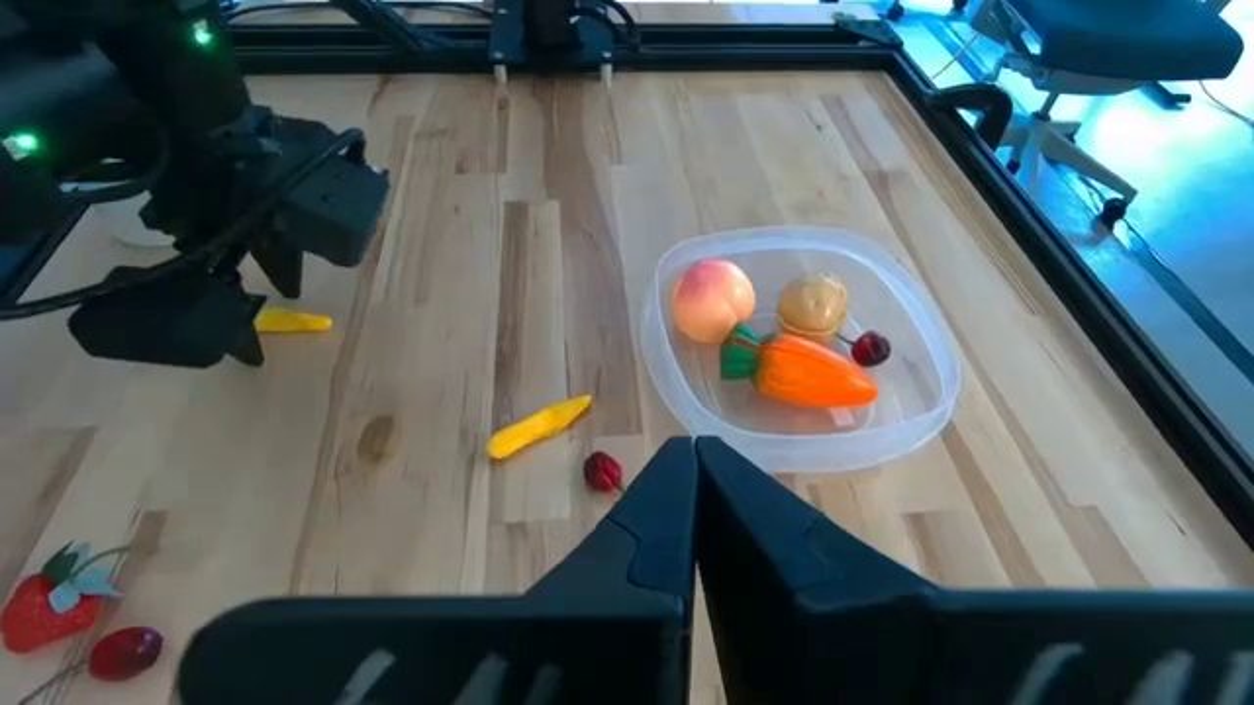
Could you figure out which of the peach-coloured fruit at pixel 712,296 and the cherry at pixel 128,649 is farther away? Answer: The peach-coloured fruit.
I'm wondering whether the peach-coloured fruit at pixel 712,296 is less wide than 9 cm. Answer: Yes.
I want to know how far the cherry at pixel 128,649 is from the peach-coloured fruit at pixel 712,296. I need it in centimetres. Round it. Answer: 33 cm.
